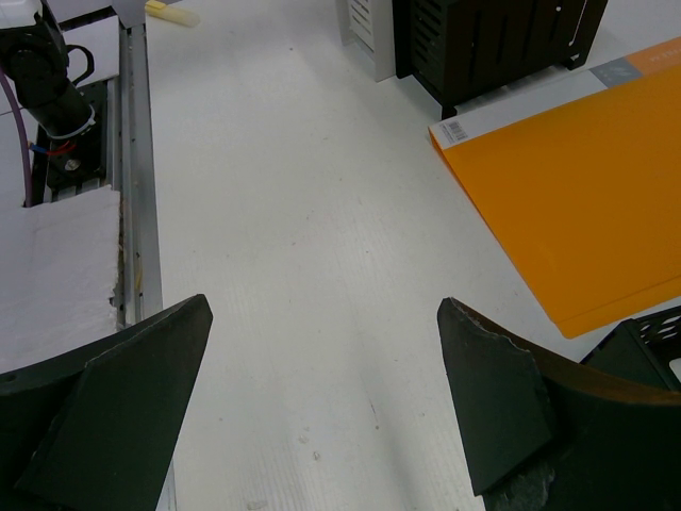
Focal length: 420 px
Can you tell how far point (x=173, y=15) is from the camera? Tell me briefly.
That's 68.9 centimeters.

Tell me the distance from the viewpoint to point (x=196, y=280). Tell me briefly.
39.8 centimeters, roughly.

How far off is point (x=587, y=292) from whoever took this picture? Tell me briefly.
Looks like 33.3 centimeters.

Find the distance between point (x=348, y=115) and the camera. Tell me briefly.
About 49.1 centimeters.

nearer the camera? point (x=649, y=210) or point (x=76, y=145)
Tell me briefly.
It's point (x=649, y=210).

